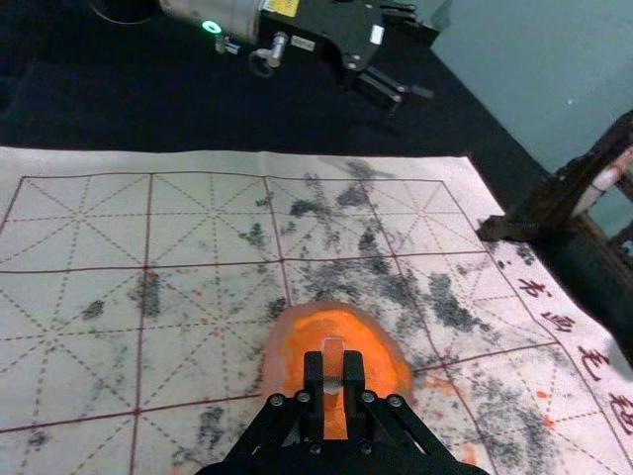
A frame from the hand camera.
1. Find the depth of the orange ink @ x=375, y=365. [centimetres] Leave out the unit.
24.5
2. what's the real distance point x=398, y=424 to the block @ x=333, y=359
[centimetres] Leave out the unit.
3.9
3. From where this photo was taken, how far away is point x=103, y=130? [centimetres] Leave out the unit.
36.5
